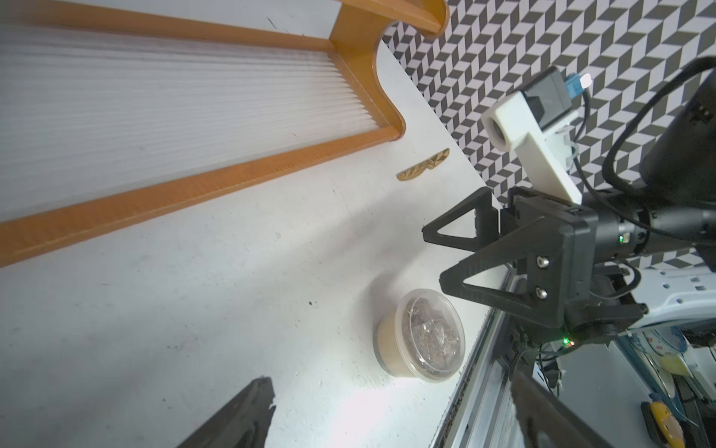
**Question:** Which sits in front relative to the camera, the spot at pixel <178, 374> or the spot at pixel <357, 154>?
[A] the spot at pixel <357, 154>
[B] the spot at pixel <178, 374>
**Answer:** B

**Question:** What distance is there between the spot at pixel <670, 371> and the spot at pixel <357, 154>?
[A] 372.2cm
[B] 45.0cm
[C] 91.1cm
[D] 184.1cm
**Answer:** C

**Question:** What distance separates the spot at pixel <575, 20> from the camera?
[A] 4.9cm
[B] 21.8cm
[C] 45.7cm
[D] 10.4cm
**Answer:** C

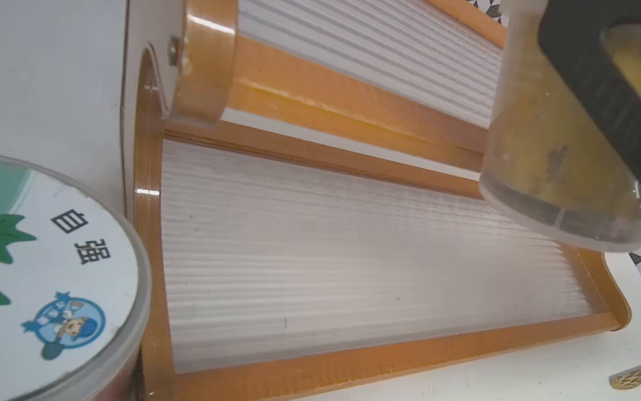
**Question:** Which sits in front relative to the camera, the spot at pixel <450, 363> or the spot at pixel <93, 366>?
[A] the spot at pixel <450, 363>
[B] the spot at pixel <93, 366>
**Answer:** B

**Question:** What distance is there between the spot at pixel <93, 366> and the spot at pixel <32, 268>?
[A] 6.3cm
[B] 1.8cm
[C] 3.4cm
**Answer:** C

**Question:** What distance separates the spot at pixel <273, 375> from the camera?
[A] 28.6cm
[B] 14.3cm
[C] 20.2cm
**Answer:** C

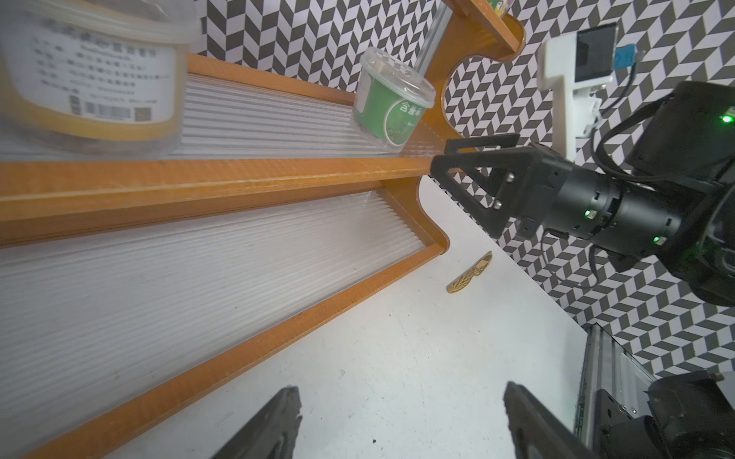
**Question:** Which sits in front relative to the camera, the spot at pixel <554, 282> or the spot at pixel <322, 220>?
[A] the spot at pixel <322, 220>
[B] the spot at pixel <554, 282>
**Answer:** A

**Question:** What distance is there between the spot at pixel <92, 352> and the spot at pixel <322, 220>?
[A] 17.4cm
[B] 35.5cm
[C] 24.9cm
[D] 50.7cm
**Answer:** C

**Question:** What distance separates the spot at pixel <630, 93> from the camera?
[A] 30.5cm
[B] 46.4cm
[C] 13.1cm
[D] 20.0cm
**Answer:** B

